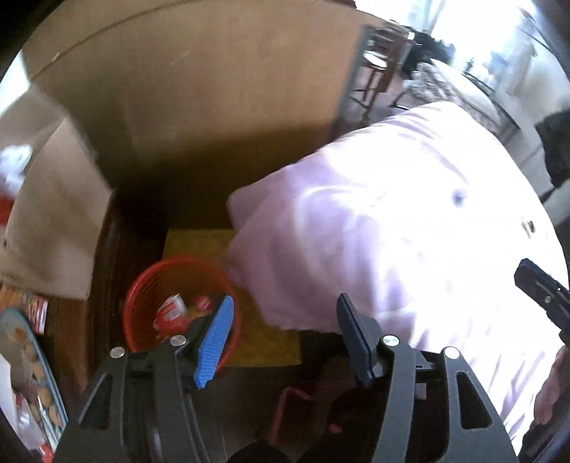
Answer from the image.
How far from the camera would you say point 160,326 is? Roughly is fine. Tell me briefly. Point 160,326 sits 34 cm from the camera.
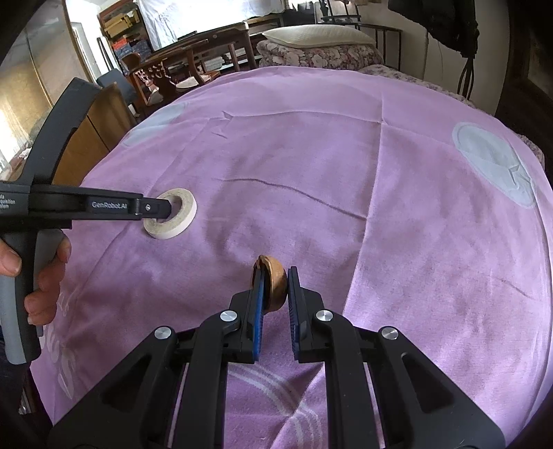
How far from the camera would you say point 403,122 is? Roughly is fine. Tell me briefly. Point 403,122 sits 21 cm from the camera.
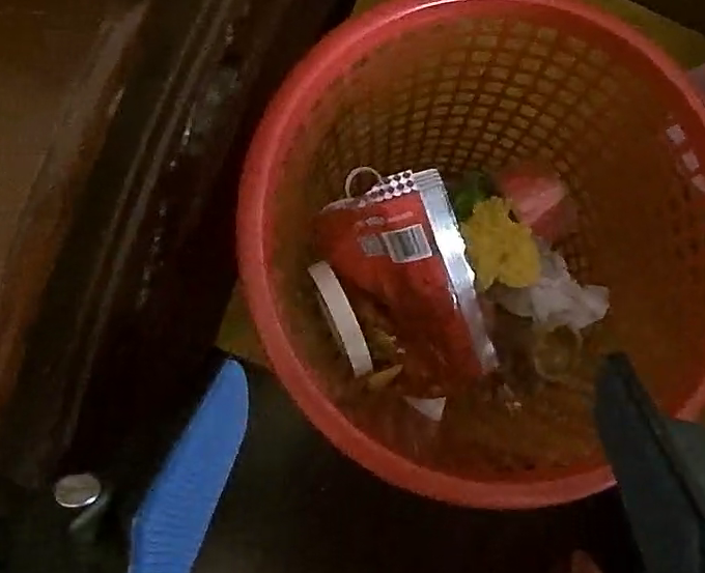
How far from the camera would you say point 506,540 is? Roughly is fine. Tell me briefly. Point 506,540 sits 56 cm from the camera.
